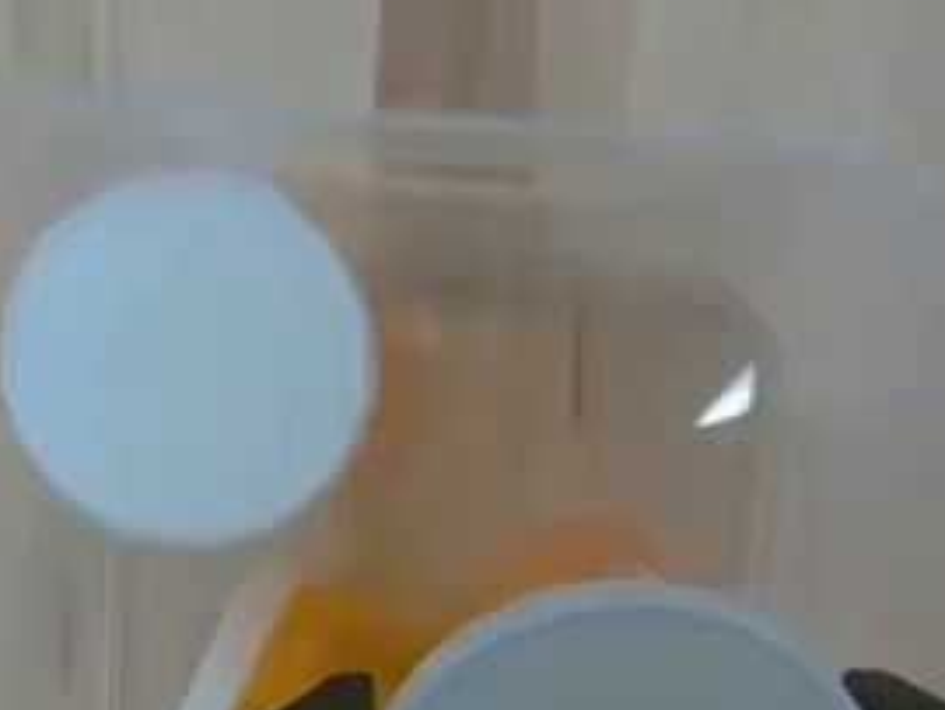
From the look of it, the white cap at (190, 327) is 13.7 centimetres from the camera.
From the image, the width of the white cap at (190, 327) is estimated at 4.6 centimetres.
